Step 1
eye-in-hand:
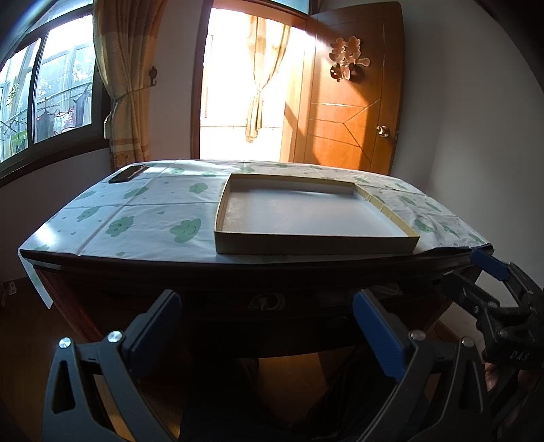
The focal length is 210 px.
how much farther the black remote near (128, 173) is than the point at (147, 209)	17.8 centimetres
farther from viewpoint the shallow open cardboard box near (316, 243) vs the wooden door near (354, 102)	the wooden door
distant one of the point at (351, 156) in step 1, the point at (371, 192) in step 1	the point at (351, 156) in step 1
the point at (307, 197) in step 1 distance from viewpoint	43.6 centimetres
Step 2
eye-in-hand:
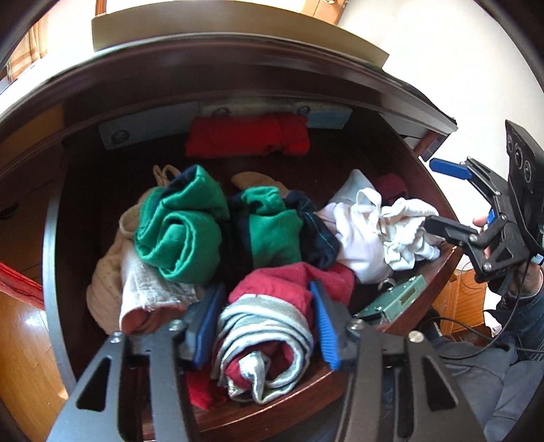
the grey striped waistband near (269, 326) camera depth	8.5 centimetres
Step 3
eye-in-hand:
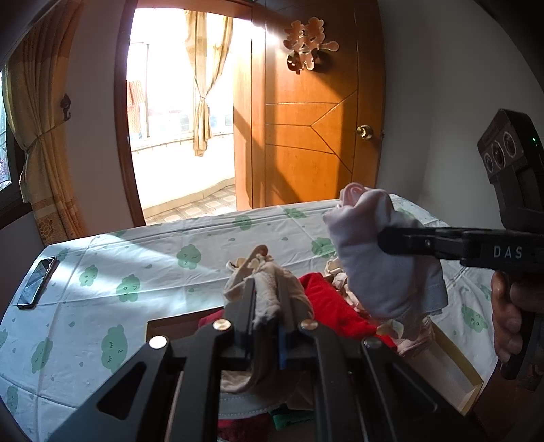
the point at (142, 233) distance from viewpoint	40.5 centimetres
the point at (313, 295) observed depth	21.1 centimetres
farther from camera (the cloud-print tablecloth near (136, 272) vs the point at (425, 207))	the point at (425, 207)
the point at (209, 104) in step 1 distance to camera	236.6 centimetres
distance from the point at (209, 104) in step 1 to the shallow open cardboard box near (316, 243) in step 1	287.8 centimetres
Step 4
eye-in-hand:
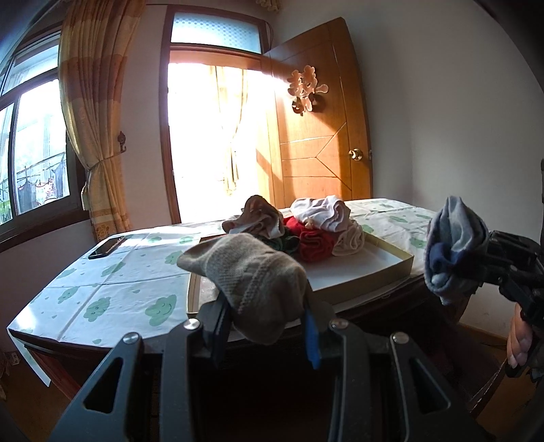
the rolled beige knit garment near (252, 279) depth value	9.1 centimetres
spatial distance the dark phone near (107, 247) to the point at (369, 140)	123.8 centimetres
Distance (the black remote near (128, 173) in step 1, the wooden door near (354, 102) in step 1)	120.0 centimetres
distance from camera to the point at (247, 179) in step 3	142.7 centimetres
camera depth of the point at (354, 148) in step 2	31.9 centimetres
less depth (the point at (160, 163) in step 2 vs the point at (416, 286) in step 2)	the point at (416, 286) in step 2
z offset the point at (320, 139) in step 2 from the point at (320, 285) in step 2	18.8 centimetres
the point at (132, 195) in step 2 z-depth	18.7 centimetres
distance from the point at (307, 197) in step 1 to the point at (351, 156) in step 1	88.8 centimetres
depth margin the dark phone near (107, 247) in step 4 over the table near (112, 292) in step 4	22.6 centimetres
